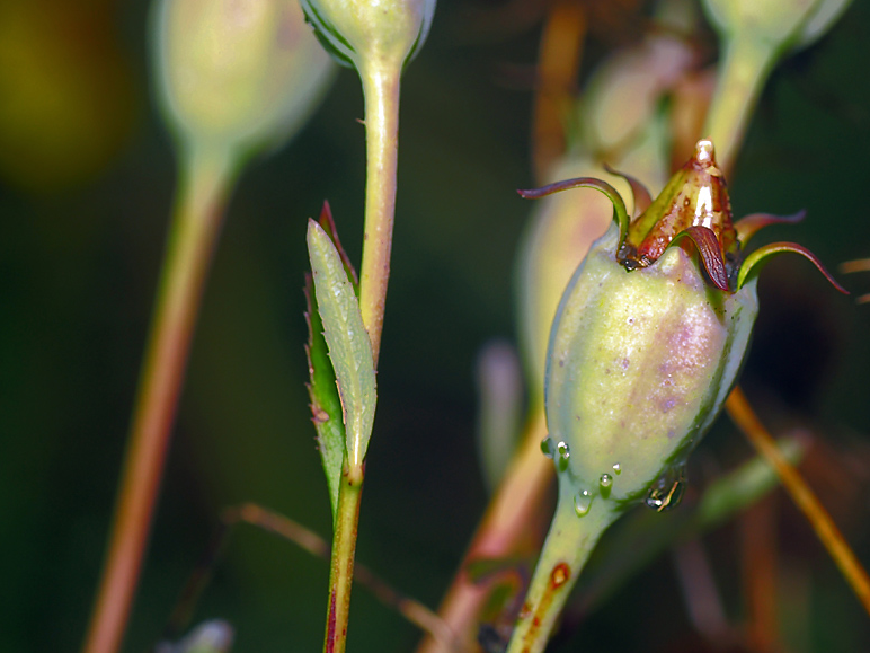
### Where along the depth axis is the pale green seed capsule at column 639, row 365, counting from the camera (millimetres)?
87 millimetres.

